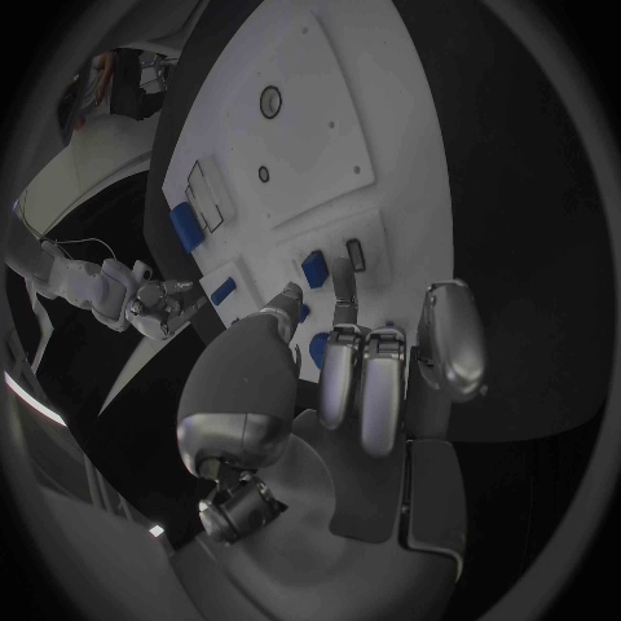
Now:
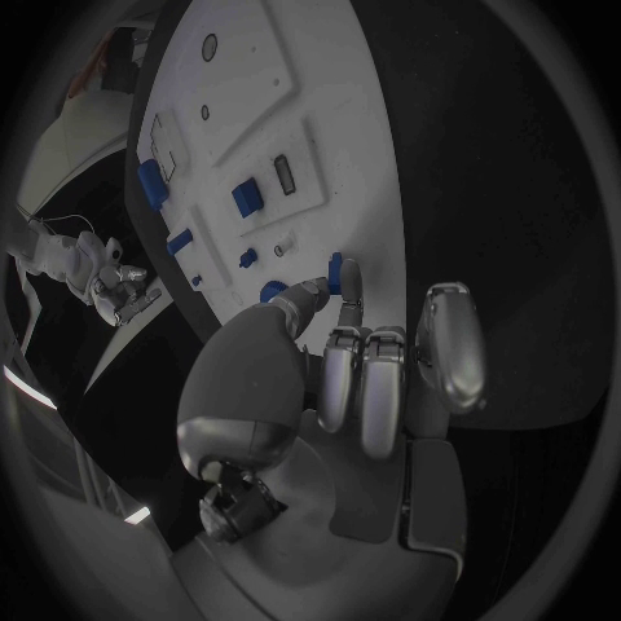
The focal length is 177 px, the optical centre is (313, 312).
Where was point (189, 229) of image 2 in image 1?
[232, 279]
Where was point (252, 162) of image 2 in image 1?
[321, 236]
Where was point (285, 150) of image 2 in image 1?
[359, 235]
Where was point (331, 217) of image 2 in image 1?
[392, 292]
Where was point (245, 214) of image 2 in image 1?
[314, 285]
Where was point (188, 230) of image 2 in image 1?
[231, 280]
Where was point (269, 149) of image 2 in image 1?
[341, 230]
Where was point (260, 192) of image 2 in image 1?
[327, 264]
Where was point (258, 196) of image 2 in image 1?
[324, 267]
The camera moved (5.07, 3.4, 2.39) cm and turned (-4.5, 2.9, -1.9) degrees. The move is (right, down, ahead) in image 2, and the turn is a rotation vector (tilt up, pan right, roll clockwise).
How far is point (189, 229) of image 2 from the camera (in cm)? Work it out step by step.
In image 1: (232, 279)
Lens distortion: too large to triangulate
Estimated depth ≈ 20.6 cm
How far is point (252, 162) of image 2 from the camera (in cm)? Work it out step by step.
In image 1: (321, 236)
Lens distortion: too large to triangulate
Estimated depth ≈ 11.8 cm
